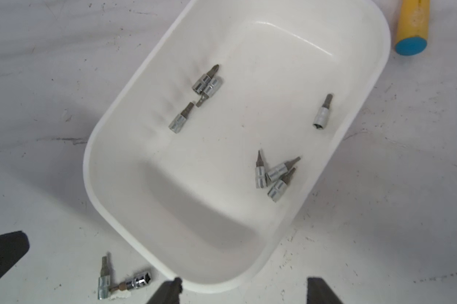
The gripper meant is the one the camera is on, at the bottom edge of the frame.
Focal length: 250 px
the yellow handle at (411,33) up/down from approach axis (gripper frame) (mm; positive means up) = +79
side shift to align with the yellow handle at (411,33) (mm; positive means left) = -155
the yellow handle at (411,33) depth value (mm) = 225
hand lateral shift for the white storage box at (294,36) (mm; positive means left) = -55
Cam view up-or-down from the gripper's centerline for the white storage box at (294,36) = up
